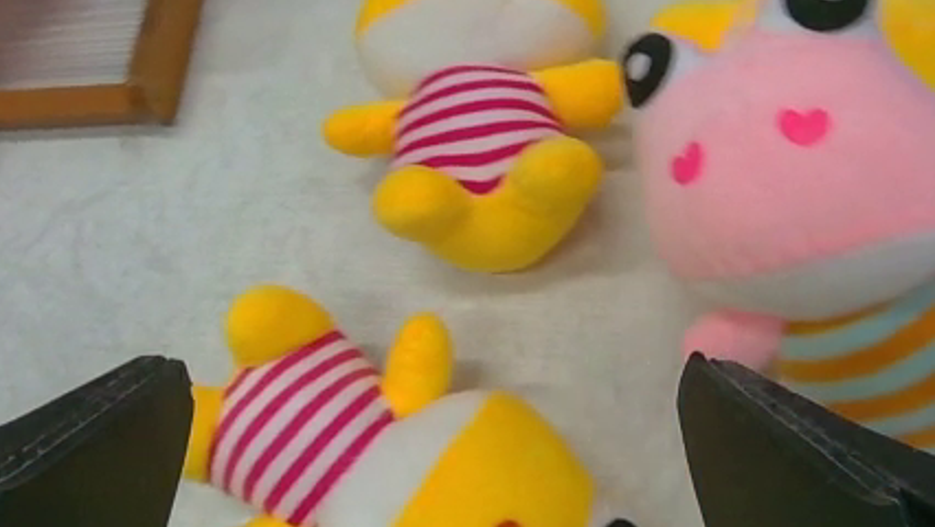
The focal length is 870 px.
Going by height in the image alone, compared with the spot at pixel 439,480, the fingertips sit higher.
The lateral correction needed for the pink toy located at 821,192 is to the right.
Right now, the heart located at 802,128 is 175 millimetres from the gripper tips.
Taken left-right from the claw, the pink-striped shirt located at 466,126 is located 17 millimetres to the right.
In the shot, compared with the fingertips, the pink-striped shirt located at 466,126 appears higher.
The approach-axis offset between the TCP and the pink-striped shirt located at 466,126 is 204 millimetres.
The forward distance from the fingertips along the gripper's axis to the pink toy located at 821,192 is 103 millimetres.
